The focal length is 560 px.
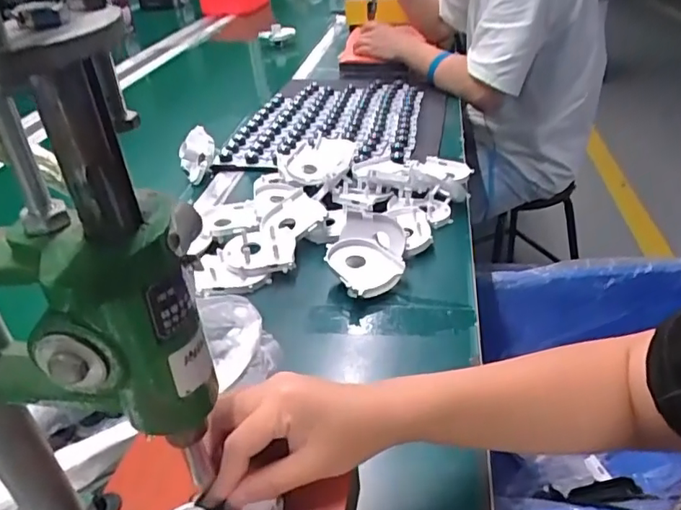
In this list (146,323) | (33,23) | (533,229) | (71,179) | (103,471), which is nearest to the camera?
(33,23)

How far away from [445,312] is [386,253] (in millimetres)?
106

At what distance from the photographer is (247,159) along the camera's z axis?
0.884 m

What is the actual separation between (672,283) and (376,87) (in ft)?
2.042

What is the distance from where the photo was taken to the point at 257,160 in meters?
0.896

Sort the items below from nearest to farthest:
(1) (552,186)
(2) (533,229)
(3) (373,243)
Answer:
(3) (373,243) → (1) (552,186) → (2) (533,229)

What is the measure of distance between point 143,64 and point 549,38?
1165 mm

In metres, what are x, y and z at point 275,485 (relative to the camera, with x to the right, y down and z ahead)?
(-0.037, 0.132, 0.321)

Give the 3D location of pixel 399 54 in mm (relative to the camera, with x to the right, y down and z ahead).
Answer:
(126, -429, 1187)

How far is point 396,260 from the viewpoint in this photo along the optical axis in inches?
24.08

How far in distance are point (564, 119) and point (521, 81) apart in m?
0.153

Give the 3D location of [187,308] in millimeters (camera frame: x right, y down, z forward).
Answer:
(-66, 23, 245)

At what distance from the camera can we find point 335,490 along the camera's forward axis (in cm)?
33.5

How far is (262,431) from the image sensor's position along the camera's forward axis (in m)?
0.320

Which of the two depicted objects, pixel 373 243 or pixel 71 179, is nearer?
pixel 71 179

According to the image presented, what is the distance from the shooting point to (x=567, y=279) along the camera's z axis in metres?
0.814

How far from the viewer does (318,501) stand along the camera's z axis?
333mm

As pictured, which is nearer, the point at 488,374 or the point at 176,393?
the point at 176,393

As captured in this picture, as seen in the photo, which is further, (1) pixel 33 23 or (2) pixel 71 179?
(2) pixel 71 179

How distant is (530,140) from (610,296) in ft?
1.355

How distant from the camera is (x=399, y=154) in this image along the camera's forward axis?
842 mm

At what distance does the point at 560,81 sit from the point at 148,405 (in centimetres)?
100.1

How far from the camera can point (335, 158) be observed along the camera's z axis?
2.583 feet
